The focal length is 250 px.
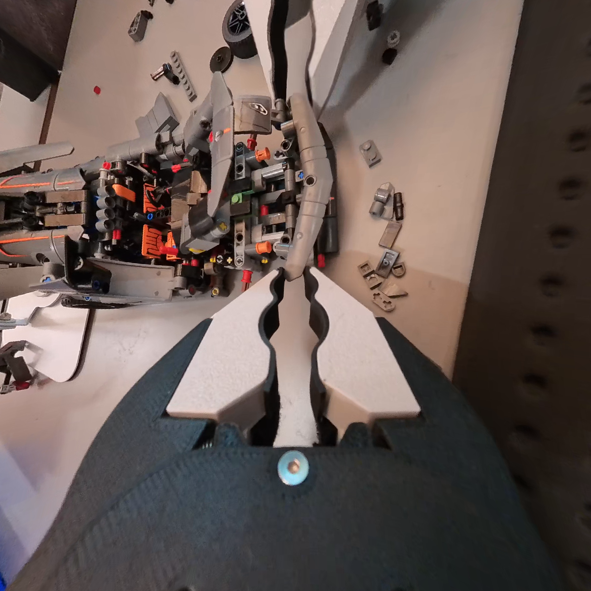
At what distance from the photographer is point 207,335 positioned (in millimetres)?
86

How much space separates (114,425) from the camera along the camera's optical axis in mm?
60

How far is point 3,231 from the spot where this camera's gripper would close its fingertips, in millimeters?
200

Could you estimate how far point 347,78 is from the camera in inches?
6.89

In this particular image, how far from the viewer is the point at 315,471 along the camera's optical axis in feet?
0.16

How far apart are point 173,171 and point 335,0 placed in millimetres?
131

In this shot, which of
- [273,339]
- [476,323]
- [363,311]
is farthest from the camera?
[273,339]

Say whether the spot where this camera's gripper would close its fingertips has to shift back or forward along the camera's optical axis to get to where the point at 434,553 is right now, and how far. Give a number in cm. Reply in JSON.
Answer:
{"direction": "back", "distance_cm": 11.2}

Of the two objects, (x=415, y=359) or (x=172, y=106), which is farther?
(x=172, y=106)

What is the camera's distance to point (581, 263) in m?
0.10

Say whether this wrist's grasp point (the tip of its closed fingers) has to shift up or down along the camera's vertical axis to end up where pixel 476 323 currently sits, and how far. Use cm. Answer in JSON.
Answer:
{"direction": "down", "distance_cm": 3.0}

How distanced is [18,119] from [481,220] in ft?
1.99

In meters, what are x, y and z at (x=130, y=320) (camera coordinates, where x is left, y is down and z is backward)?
(0.157, 0.024, -0.236)

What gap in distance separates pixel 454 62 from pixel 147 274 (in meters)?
0.23

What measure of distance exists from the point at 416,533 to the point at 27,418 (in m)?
0.42

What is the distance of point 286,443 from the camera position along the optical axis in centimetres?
16.7

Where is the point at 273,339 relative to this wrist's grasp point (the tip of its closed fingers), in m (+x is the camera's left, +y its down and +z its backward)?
(0.016, 0.047, -0.027)

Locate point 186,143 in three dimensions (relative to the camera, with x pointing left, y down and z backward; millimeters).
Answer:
(69, -96, -157)

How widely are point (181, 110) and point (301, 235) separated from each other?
0.685 feet

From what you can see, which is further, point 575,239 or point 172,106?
point 172,106

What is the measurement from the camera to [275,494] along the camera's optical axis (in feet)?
0.15

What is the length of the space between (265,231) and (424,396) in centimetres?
13.4

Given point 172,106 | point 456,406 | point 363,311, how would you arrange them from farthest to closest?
point 172,106 → point 363,311 → point 456,406

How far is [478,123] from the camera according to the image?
142 millimetres

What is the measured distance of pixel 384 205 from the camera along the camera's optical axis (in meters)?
0.16

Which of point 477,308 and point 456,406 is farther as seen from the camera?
point 477,308

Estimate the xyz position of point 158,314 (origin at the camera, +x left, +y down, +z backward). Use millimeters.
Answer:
(123, 17, -224)
